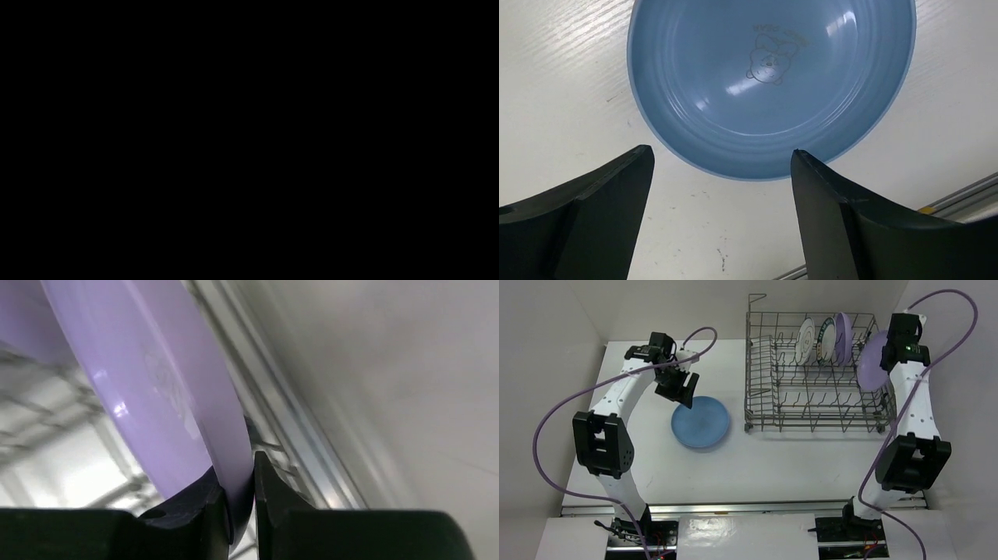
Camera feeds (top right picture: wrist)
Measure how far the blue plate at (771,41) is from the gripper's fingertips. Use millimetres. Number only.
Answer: 131
